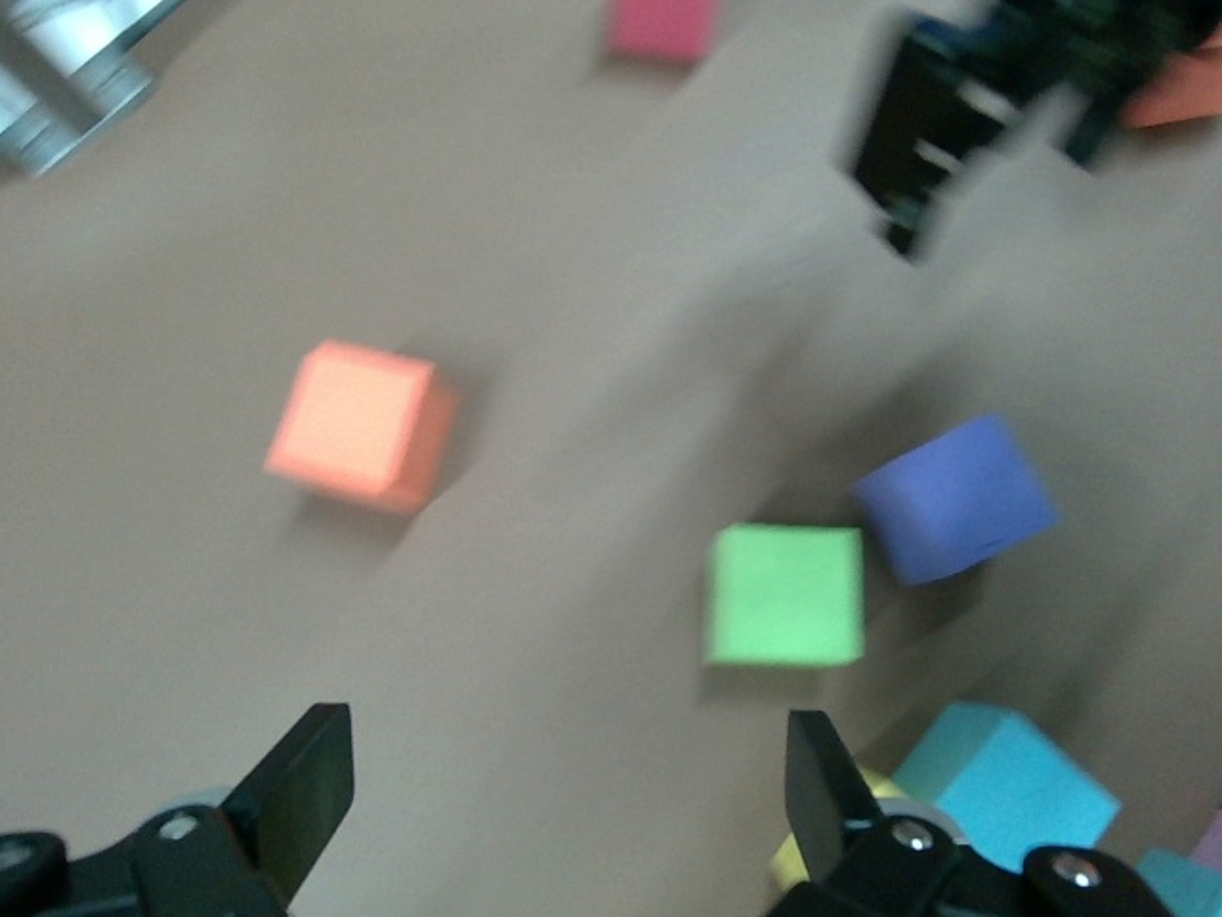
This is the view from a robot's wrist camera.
**If the pink cube at (x=669, y=29) is pushed straight away from the light blue block at (x=1190, y=889), which way does the pink cube at (x=669, y=29) slide in the image, right or left?**
left

**If this camera image were flipped horizontally once, which side of the blue cube at (x=957, y=501) would the pink cube at (x=669, y=29) be on: right or left?**
right

**Using the usual image convention with the origin at the top-left corner, which has a greater row index: the light blue block at (x=1190, y=889) or the green block at (x=787, y=581)?**
the light blue block

**Which is nearer the right edge of the frame, the light blue block at (x=1190, y=889) or the blue cube at (x=957, y=501)?**
the light blue block

